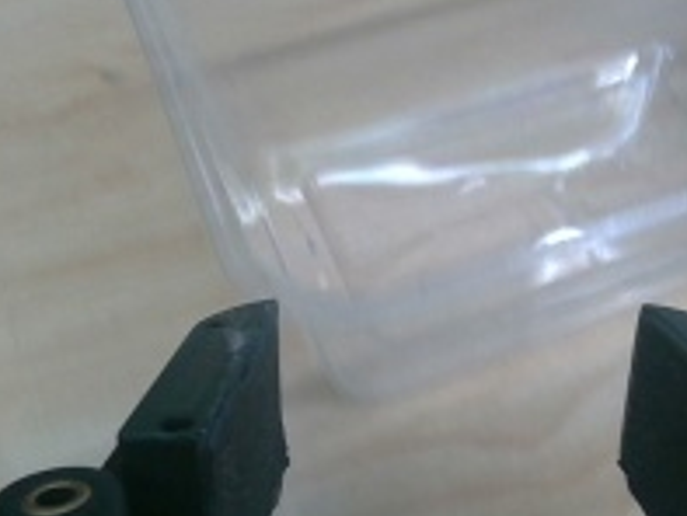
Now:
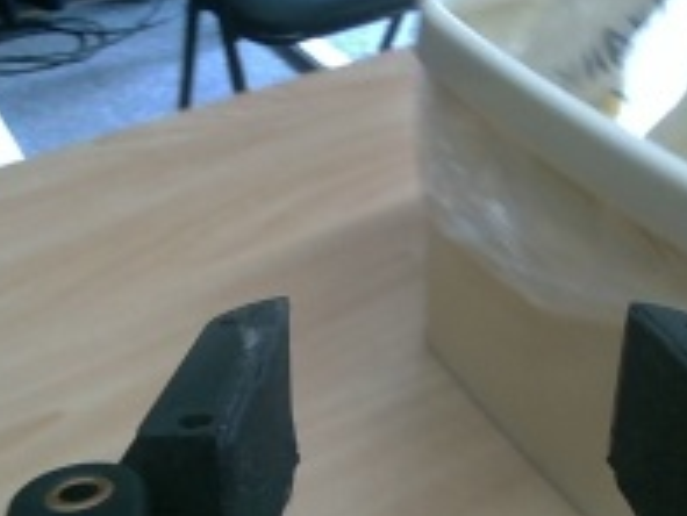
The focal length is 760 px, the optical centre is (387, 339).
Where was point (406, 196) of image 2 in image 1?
out of view
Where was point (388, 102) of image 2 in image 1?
out of view
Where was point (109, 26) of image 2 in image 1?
out of view
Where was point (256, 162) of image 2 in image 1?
out of view
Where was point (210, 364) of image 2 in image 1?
on the gripper
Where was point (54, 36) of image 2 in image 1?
out of view
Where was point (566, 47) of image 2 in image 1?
out of view
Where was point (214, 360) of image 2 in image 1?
on the gripper
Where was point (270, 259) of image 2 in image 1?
out of view
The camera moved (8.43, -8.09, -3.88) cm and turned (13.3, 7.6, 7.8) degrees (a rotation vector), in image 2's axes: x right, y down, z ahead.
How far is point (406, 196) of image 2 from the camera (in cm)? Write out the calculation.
Match in image 1: out of view, so can't triangulate
Depth ≈ 40.9 cm
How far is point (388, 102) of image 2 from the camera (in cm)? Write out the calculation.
Match in image 1: out of view, so can't triangulate
Depth ≈ 48.1 cm
